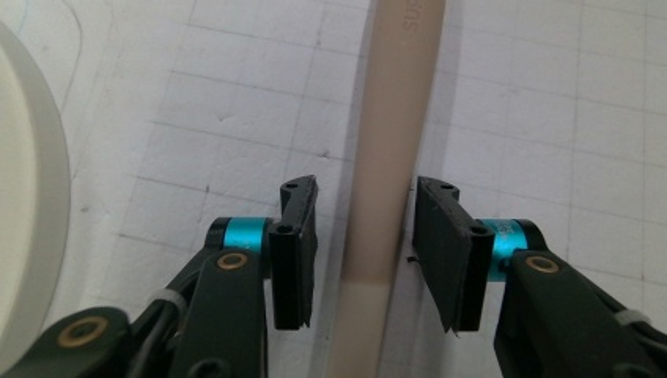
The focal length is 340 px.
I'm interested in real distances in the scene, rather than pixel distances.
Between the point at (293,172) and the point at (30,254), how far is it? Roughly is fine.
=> approximately 8 cm
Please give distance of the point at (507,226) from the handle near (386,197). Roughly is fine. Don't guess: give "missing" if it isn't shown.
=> approximately 3 cm
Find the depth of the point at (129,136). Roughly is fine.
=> approximately 11 cm
